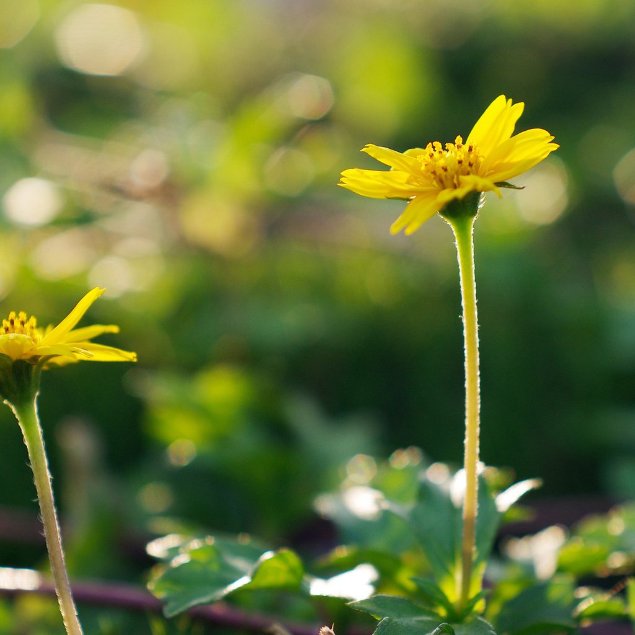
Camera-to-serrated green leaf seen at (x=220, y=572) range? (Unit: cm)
14.2
